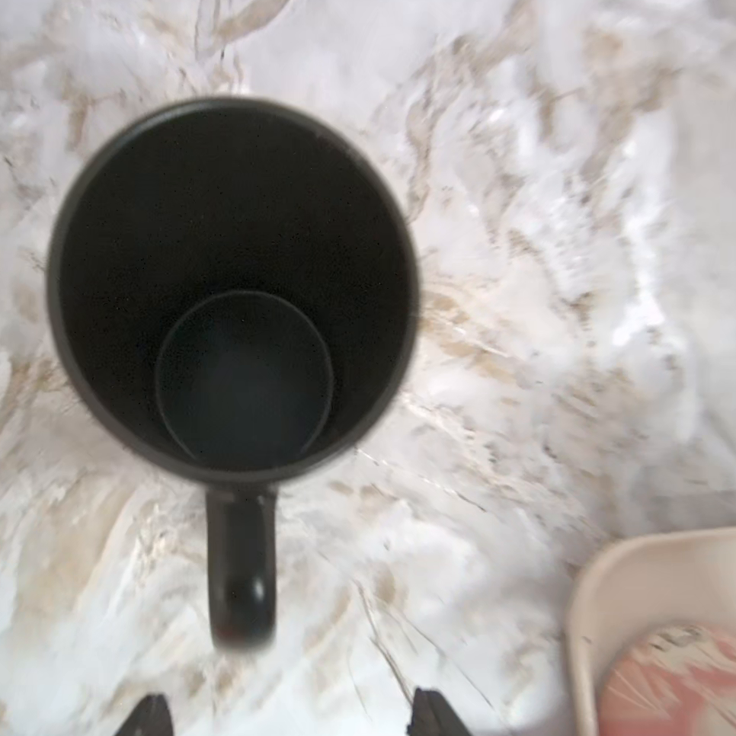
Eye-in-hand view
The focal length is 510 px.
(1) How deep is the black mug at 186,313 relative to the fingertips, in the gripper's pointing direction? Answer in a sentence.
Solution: The gripper's remaining advance to be level with the black mug at 186,313 is 5.3 inches.
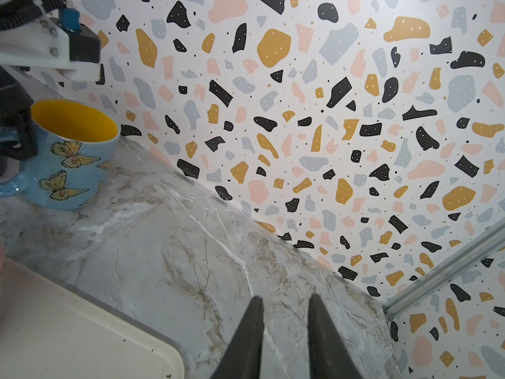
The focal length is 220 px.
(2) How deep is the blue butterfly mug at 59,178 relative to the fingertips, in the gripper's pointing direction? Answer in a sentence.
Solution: The gripper's remaining advance to be level with the blue butterfly mug at 59,178 is 7.1 inches.
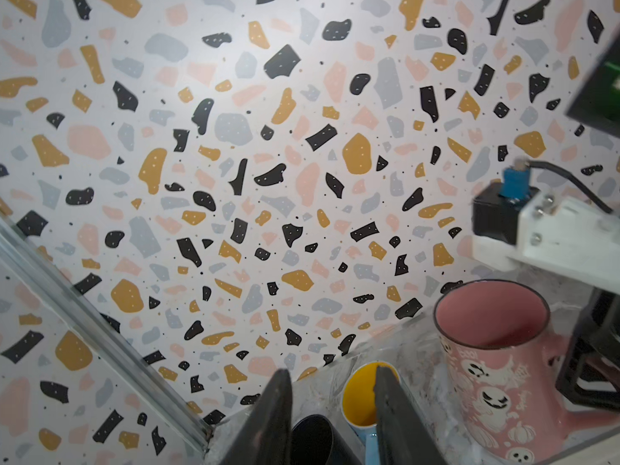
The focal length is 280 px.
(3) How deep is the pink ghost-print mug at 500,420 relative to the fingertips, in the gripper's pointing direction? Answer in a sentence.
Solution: The gripper's remaining advance to be level with the pink ghost-print mug at 500,420 is 2.9 inches.
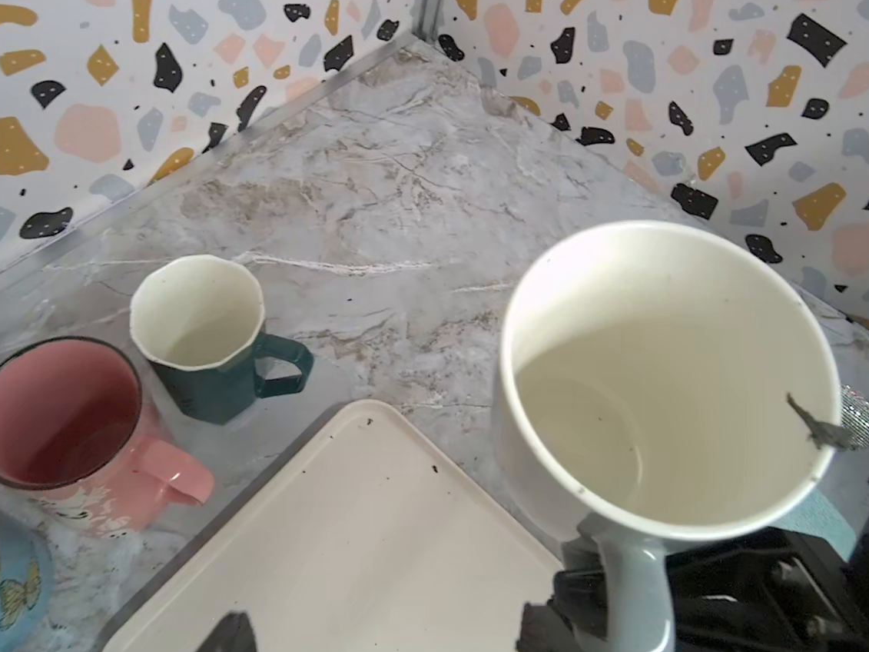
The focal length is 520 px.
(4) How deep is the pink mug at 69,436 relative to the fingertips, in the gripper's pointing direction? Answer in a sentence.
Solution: The gripper's remaining advance to be level with the pink mug at 69,436 is 9.2 inches.
